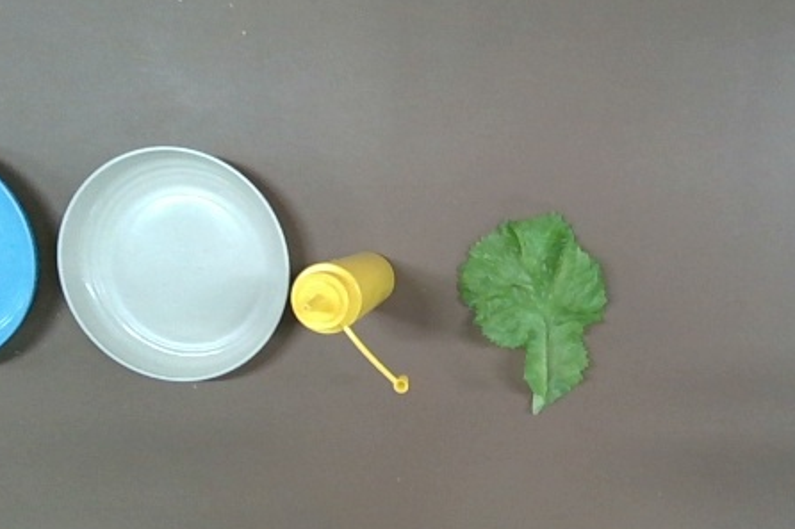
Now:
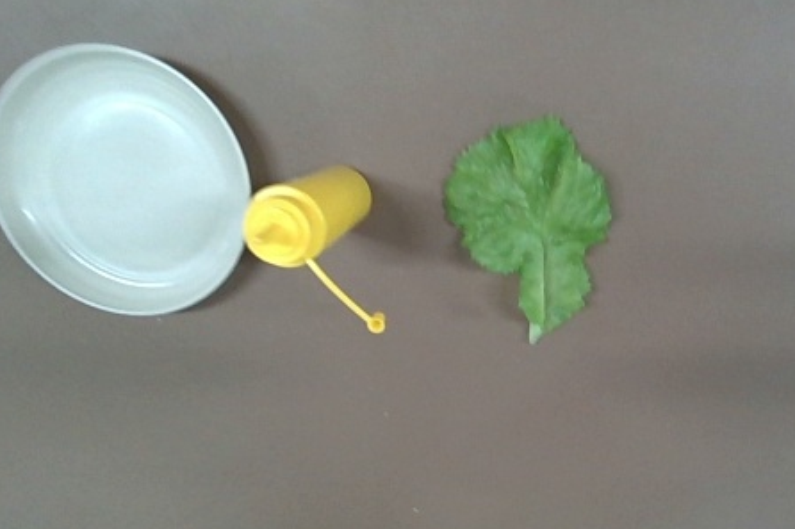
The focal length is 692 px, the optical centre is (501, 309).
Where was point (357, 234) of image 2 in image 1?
[380, 312]
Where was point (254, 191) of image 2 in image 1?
[297, 270]
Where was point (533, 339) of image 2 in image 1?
[536, 410]
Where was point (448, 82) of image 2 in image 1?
[465, 183]
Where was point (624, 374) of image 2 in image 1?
[619, 444]
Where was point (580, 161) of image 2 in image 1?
[579, 250]
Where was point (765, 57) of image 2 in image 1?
[736, 166]
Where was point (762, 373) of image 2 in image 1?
[745, 444]
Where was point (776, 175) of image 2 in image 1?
[750, 265]
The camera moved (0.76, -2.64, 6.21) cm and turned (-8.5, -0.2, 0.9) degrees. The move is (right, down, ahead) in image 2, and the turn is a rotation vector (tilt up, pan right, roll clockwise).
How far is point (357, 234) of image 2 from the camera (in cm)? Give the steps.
Same point in image 1: (380, 312)
Lens distortion: small
With the camera's turn undone = (380, 312) rotated by (8.5, 0.2, -0.9) degrees = (381, 211)
Parallax in x = 381 - 357 = 24 px
Pixels from centre = 381 - 501 = -120 px
Depth = (focal length * move right - pixels from centre * move ahead) / parallax = (692 * 0.76 - (-120) * 6.21) / 24 = (525.92 - (-745.2)) / 24 = 1271.12 / 24 = 53.0 cm
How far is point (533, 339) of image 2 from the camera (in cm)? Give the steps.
Same point in image 1: (536, 410)
Lens distortion: small
With the camera's turn undone = (536, 410) rotated by (8.5, 0.2, -0.9) degrees = (539, 306)
Parallax in y = 306 - 339 = -33 px
Pixels from centre = 306 - 309 = -3 px
Depth = (focal length * move down - pixels from centre * move ahead) / parallax = (692 * (-2.64) - (-3) * 6.21) / (-33) = (-1826.88 - (-18.63)) / (-33) = -1808.25 / (-33) = 54.8 cm
